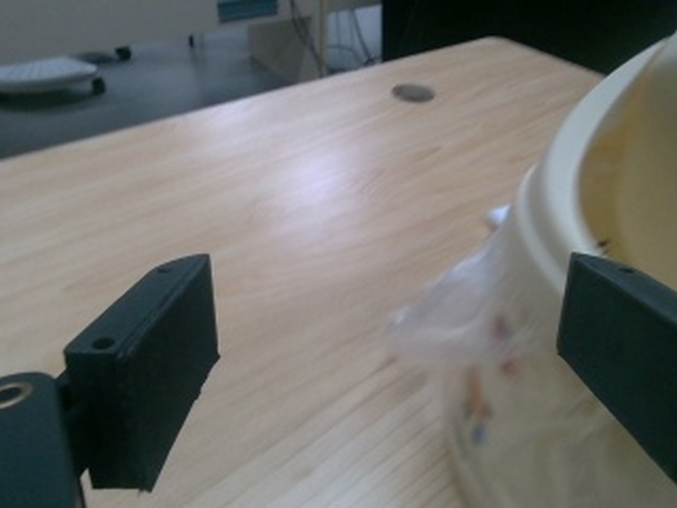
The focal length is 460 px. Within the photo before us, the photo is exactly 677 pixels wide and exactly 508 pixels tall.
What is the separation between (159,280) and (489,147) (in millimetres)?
408

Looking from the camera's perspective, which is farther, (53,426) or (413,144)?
(413,144)

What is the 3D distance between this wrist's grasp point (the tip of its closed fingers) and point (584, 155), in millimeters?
74

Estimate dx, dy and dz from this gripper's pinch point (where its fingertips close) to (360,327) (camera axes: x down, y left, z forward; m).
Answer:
(0.036, -0.003, 0.161)

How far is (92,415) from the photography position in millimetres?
65

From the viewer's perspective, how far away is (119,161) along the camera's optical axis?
1.281ft

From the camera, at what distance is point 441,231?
342mm

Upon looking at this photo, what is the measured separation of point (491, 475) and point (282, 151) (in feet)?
1.040

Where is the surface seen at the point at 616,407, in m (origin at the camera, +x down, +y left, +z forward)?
(0.027, -0.049, 0.079)

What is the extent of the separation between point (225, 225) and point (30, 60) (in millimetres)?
1233

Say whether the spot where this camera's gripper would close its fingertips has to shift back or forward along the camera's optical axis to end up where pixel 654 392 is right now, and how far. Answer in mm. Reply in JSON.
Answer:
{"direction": "back", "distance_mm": 43}

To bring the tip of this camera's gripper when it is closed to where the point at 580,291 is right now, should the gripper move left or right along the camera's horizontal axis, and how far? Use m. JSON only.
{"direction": "right", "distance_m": 0.037}

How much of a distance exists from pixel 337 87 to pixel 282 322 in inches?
13.18

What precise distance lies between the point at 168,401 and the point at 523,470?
12.7 centimetres

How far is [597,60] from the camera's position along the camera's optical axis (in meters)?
1.228

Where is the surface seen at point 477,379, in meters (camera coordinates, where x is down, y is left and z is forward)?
(0.047, -0.052, 0.170)

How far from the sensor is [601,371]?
0.271 ft

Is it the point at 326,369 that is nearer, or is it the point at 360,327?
the point at 326,369

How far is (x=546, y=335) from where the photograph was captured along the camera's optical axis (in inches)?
4.38

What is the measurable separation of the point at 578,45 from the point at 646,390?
4.789ft

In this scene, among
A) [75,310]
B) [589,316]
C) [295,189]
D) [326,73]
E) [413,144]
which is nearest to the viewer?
[589,316]

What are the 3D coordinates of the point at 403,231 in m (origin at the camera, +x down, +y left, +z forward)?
(-0.016, -0.048, 0.340)

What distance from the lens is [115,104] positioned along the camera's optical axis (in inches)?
65.96

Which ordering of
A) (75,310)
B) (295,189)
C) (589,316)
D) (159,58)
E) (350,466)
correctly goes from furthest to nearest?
(159,58) → (295,189) → (75,310) → (350,466) → (589,316)

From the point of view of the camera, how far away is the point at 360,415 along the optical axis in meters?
0.234

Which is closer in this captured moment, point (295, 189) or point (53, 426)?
point (53, 426)

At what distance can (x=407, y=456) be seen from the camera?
221 mm
